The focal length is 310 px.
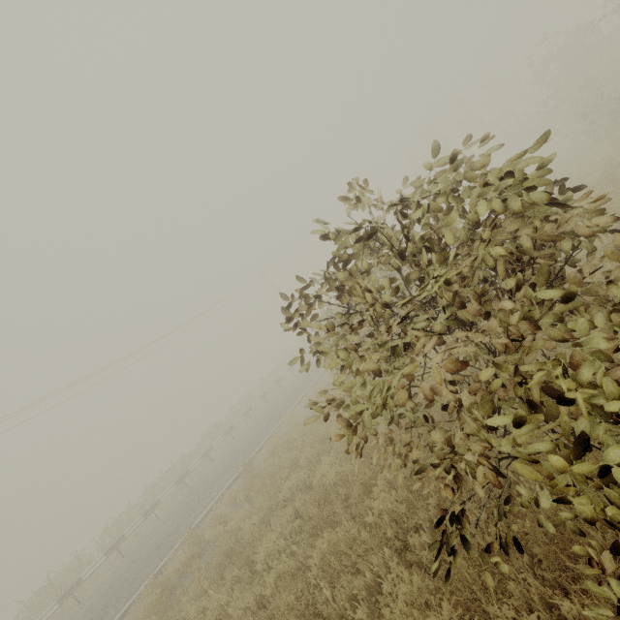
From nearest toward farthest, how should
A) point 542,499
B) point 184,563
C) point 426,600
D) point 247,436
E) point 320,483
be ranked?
point 542,499 → point 426,600 → point 320,483 → point 184,563 → point 247,436

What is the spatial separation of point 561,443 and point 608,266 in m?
5.86

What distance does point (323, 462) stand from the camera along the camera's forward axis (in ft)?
23.3

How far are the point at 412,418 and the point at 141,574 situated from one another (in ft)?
40.7

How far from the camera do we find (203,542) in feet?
29.0

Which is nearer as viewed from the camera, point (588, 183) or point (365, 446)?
point (365, 446)

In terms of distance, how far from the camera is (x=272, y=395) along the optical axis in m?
28.0

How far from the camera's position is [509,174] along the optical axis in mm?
2096

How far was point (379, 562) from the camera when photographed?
383 centimetres

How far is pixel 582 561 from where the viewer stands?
8.01 feet

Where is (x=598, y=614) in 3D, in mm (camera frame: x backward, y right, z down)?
(-1523, 1416, 1497)

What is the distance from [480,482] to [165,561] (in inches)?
481

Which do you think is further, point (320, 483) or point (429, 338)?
point (320, 483)

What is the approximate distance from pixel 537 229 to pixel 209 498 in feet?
46.4

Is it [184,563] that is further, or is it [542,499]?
[184,563]

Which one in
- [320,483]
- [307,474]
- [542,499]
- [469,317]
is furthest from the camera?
[307,474]

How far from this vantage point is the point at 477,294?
2199 millimetres

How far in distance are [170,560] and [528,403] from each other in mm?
12438

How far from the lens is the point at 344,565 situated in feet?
14.4

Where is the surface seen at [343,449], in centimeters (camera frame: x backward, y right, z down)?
(-682, 73, 308)

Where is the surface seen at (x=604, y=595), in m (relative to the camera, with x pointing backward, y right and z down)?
(-1.57, 1.49, 1.44)

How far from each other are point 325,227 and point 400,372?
1362 mm
